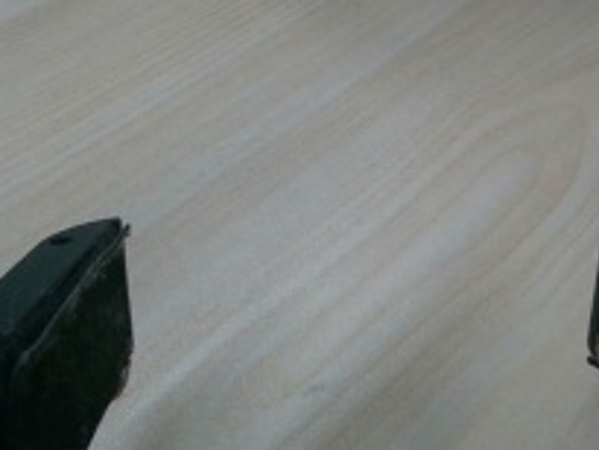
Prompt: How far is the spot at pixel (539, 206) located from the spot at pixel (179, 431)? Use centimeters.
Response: 10 cm

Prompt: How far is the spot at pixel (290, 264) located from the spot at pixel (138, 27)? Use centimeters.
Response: 9 cm

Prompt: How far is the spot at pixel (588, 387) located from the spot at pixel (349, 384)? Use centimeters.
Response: 5 cm

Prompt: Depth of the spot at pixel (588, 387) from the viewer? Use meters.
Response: 0.13 m

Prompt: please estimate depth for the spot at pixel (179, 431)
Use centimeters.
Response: 12 cm

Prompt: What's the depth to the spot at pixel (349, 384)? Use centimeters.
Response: 13 cm

